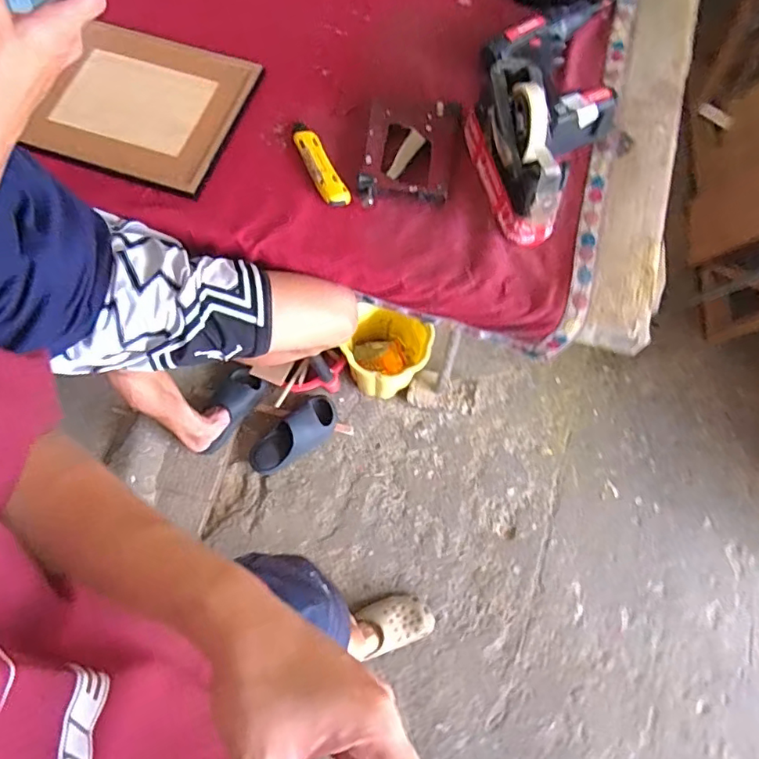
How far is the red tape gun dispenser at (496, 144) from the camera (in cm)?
68.1
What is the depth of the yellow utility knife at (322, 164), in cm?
73.0
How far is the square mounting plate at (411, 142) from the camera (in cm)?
73.3
